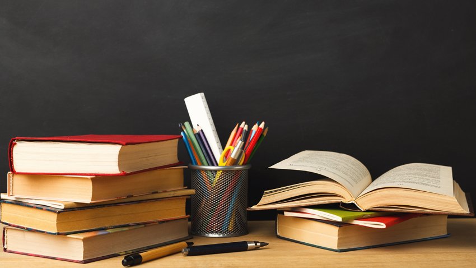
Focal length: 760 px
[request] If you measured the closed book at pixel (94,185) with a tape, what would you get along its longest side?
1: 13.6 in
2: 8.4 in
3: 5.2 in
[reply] 2: 8.4 in
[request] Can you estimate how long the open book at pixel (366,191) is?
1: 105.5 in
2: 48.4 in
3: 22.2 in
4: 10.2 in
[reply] 4: 10.2 in
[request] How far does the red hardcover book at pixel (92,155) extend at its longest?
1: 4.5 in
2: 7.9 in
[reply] 2: 7.9 in
